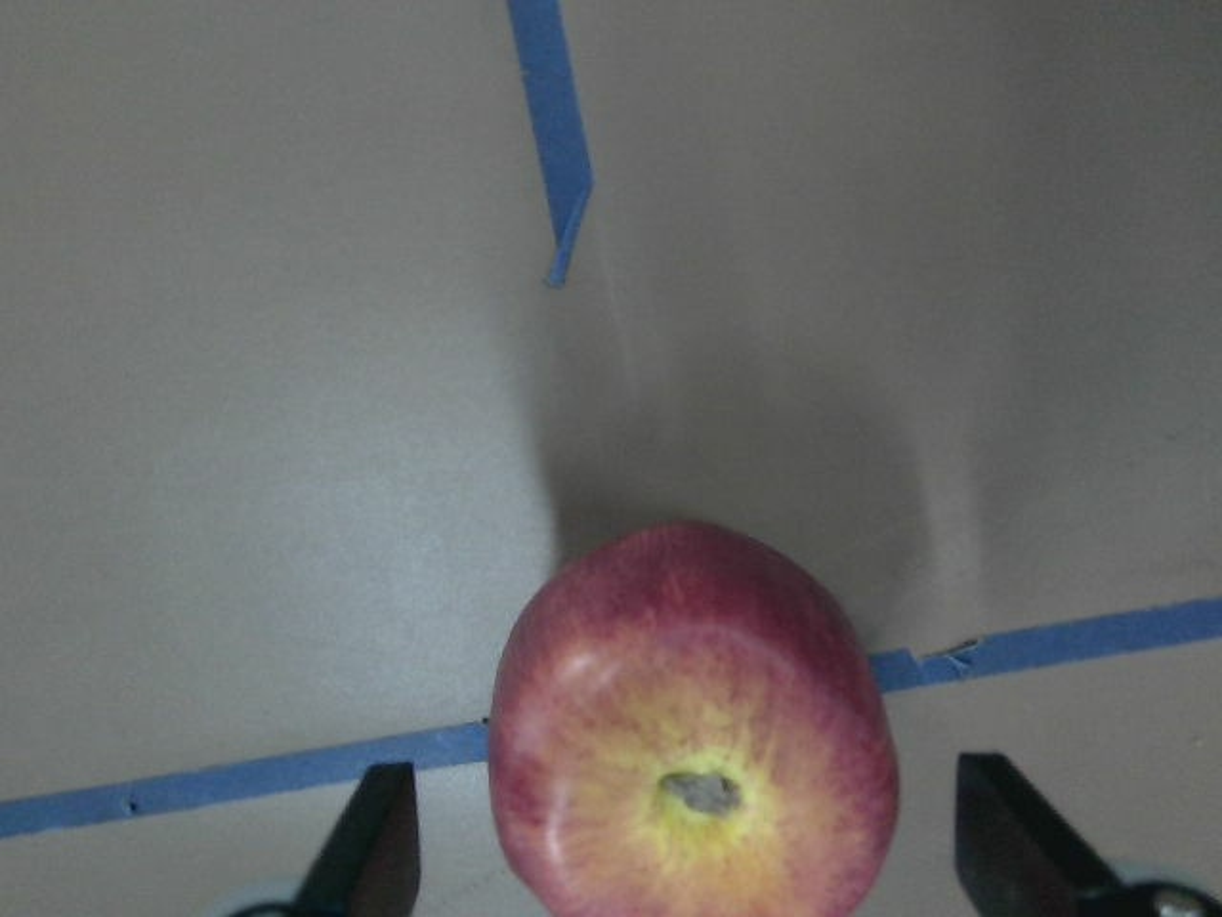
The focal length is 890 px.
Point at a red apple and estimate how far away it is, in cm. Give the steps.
Location: (694, 753)
Edges: (491, 719), (884, 719)
Size in pixels = 884 - 491 = 393 px
Actual size ≈ 6.6 cm
Distance from the camera = focal length * actual size / size in pixels = 890 * 6.6 / 393 = 14.9 cm
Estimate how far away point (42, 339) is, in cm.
19.4
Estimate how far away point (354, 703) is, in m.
0.209
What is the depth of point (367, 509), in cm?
19.8
